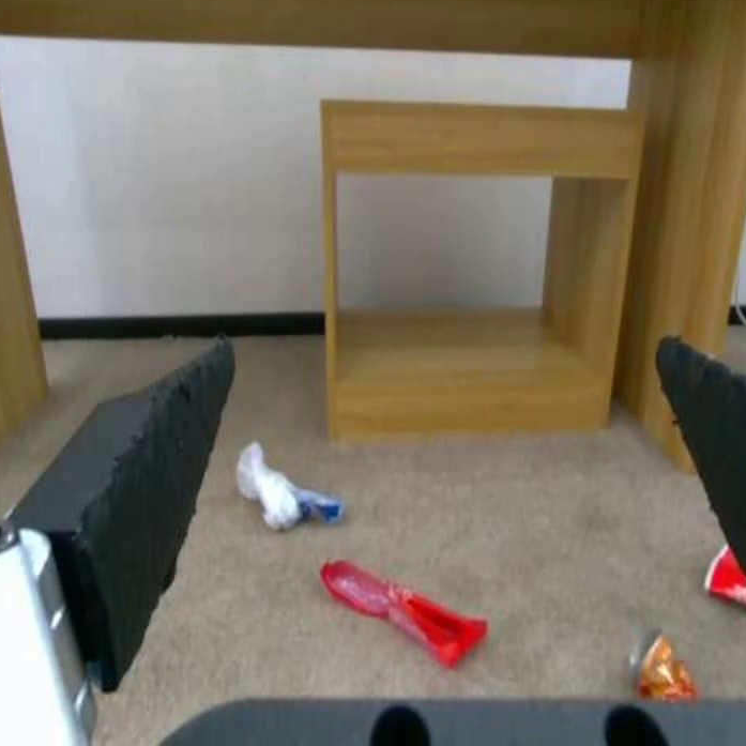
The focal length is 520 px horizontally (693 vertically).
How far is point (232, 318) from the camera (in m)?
1.424
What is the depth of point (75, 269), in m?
1.354
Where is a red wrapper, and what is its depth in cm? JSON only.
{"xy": [405, 611], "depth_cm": 64.6}
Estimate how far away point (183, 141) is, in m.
1.315
